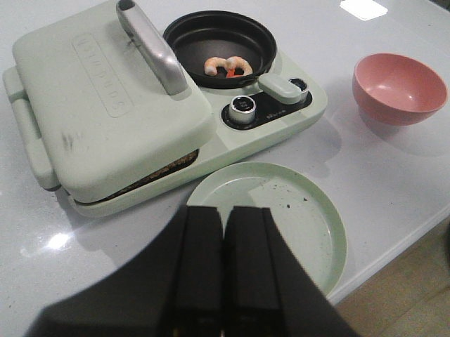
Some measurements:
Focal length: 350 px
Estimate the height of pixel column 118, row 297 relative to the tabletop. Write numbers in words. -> Three hundred millimetres.
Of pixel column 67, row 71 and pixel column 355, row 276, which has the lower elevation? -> Pixel column 355, row 276.
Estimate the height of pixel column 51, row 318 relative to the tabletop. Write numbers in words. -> Three hundred four millimetres.
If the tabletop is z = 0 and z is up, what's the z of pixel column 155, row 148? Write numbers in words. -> One hundred nine millimetres.
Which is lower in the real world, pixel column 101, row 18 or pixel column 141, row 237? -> Pixel column 141, row 237.
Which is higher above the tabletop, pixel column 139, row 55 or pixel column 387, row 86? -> Pixel column 139, row 55.
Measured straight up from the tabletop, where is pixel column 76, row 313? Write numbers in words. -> Three hundred three millimetres.
